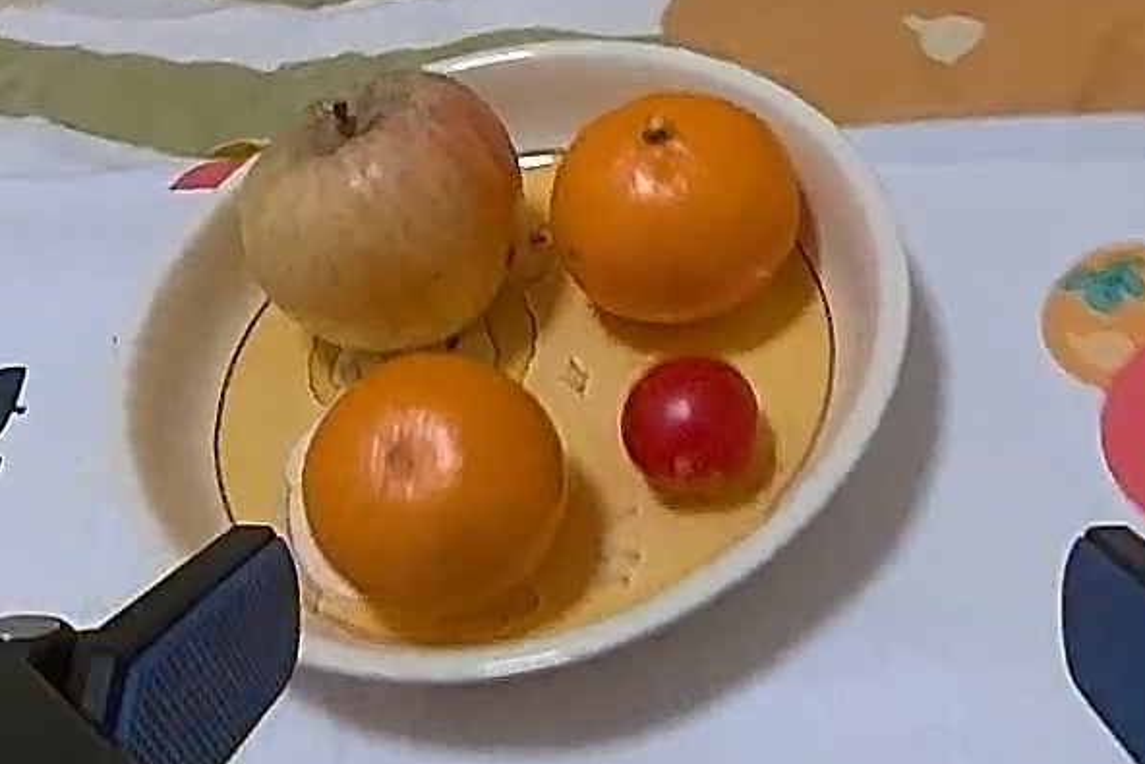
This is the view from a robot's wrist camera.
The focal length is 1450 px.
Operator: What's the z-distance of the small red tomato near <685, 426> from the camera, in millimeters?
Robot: 318 millimeters
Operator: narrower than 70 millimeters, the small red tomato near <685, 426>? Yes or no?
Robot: yes
